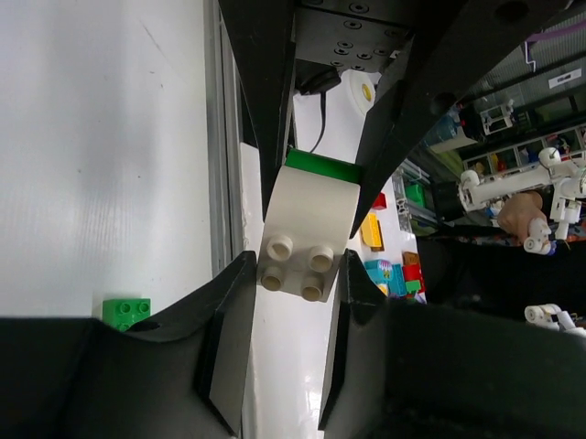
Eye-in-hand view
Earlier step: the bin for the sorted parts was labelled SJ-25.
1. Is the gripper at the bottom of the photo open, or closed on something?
Closed on something
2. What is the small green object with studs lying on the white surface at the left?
It is a green toy building brick.
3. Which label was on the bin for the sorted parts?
SJ-25
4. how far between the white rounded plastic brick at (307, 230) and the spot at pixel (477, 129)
roughly 4778 millimetres
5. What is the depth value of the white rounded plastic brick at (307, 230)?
roughly 135 millimetres
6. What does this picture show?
Black gripper fingers hold a white studded piece beside a white tabletop, with colourful toy pieces and a white robot arm in the background.
